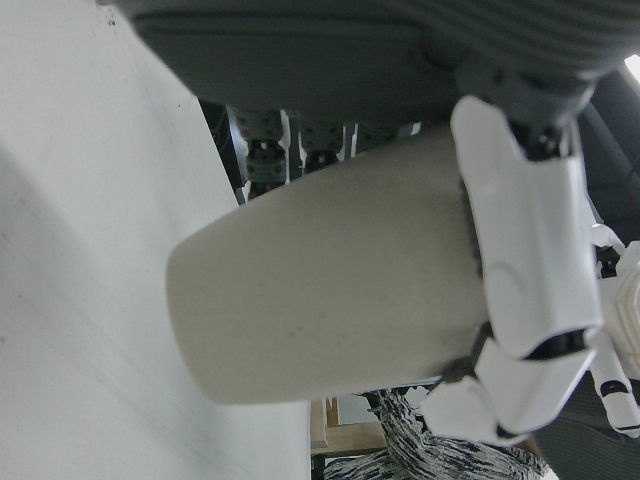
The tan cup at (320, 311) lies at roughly 104 millimeters from the camera.
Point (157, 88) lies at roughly 485 millimeters from the camera.
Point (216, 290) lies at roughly 114 millimeters from the camera.
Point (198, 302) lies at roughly 116 millimeters from the camera.
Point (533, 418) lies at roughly 86 millimeters from the camera.
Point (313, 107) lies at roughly 93 millimeters from the camera.
